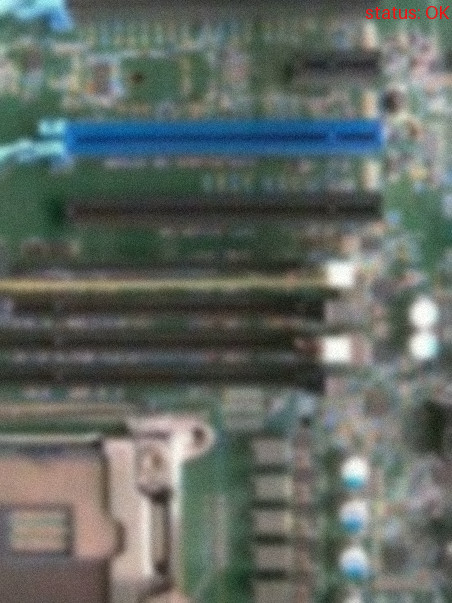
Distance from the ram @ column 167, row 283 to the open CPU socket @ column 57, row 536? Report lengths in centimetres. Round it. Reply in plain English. Close to 8 centimetres.
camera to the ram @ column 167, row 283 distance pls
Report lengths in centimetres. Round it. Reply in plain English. Roughly 19 centimetres.
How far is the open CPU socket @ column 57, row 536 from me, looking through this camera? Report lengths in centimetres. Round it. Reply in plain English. The camera is 20 centimetres from the open CPU socket @ column 57, row 536.
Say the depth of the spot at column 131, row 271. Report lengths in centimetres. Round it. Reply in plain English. The spot at column 131, row 271 sits about 20 centimetres away.
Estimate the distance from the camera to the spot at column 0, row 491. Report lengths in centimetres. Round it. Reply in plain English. Estimated at 20 centimetres.
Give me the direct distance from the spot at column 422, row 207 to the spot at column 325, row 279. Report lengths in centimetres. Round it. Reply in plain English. Around 4 centimetres.
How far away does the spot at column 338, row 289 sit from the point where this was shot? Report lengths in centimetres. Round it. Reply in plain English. Somewhere near 19 centimetres.
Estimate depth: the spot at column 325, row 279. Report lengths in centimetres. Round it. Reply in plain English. It's roughly 18 centimetres from the lens.
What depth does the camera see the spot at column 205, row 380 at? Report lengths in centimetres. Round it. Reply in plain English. Maybe 20 centimetres.
